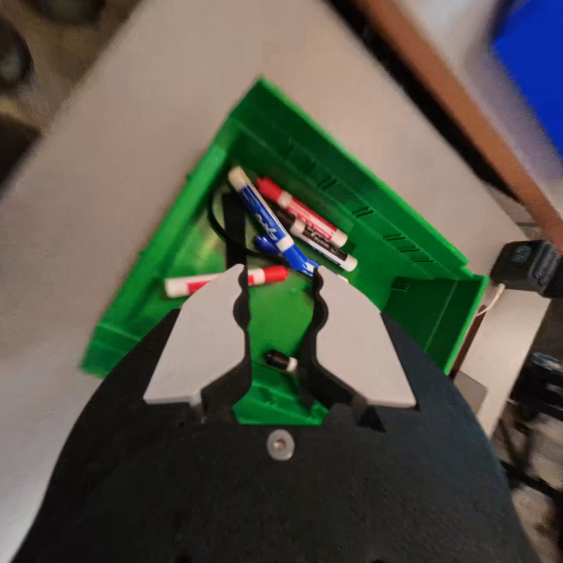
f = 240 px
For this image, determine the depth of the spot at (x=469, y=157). Its depth is about 372 mm.
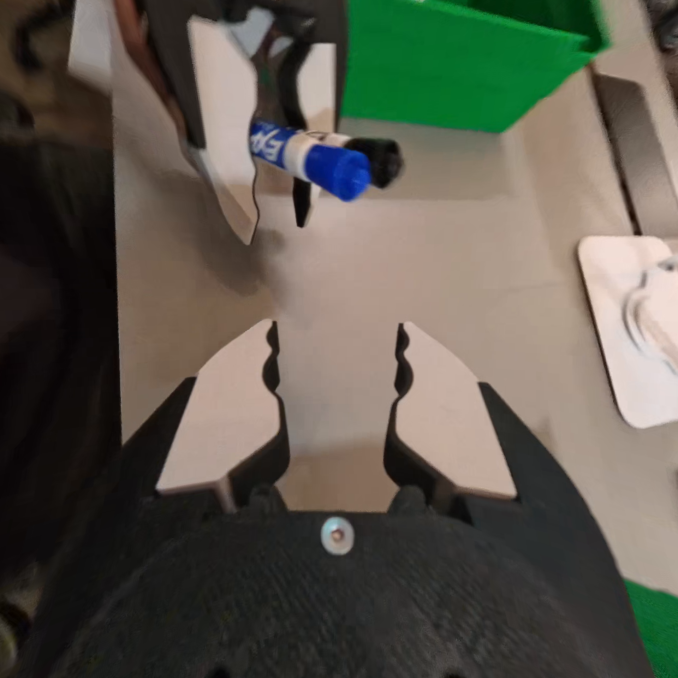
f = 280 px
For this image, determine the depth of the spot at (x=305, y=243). Its depth is about 255 mm.
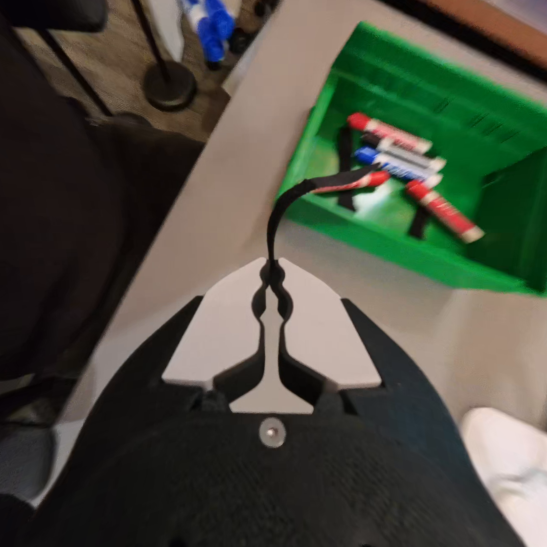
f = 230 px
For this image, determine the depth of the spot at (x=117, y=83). Its depth is about 1058 mm.
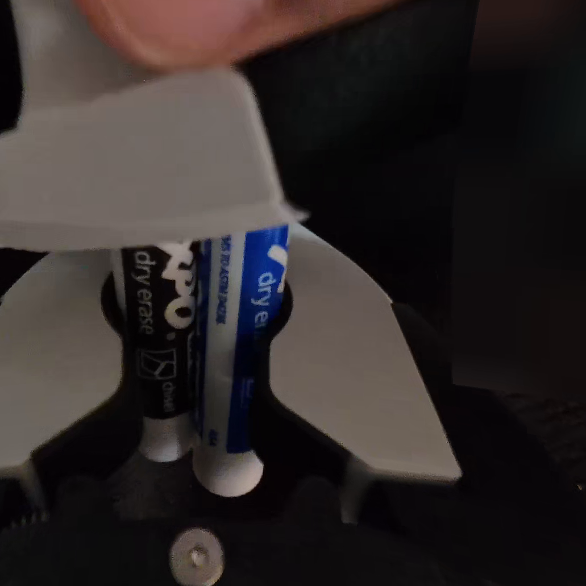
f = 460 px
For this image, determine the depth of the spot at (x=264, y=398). Its depth is about 76 mm.
